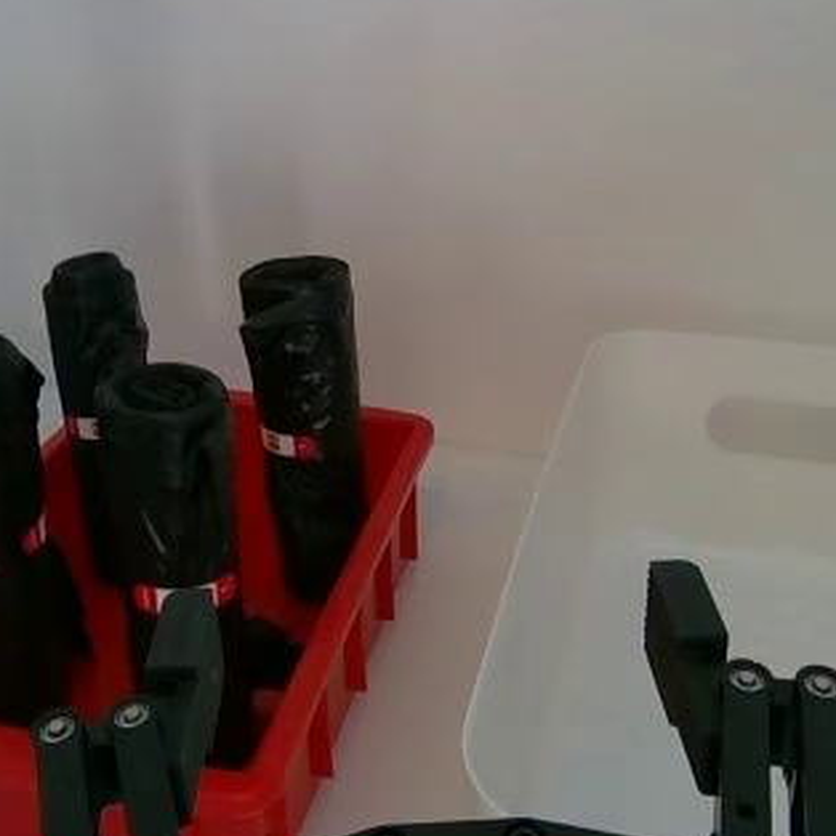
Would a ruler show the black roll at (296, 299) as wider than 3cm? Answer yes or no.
Yes.
